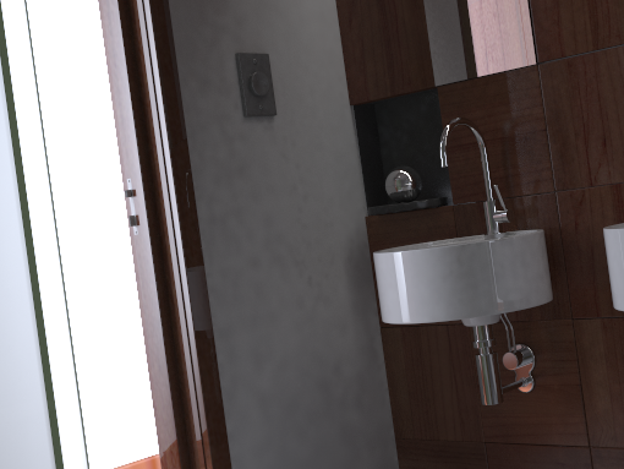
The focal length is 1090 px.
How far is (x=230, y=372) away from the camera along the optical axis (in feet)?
8.78

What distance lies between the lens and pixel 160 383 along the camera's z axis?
2.66 meters

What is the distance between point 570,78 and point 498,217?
1.26 ft

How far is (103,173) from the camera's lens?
438cm

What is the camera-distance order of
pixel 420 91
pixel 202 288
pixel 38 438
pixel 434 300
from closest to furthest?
pixel 38 438 → pixel 434 300 → pixel 202 288 → pixel 420 91

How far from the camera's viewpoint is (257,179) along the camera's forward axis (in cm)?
279

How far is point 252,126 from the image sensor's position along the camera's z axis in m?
2.80

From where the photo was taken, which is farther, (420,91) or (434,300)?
(420,91)

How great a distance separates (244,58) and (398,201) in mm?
566

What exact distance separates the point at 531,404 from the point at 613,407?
9.2 inches

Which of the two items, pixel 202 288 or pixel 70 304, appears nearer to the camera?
pixel 202 288

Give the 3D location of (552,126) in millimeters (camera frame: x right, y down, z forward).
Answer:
(590, -264, 2625)

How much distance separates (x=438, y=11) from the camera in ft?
9.25

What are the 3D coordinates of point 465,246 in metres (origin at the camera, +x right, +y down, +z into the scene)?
(0.34, 0.03, 2.40)

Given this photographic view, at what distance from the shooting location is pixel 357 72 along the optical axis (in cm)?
304

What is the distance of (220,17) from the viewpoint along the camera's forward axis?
2.75 meters

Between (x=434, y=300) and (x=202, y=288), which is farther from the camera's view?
(x=202, y=288)

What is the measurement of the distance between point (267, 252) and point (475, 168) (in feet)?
1.90

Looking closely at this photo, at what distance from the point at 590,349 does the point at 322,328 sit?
72 cm

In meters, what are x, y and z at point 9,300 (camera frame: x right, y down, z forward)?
(-0.39, 0.08, 1.44)

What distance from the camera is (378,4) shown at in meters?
2.96

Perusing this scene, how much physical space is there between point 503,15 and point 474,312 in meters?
0.79

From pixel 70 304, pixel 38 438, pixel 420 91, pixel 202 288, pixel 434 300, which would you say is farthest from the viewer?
pixel 70 304
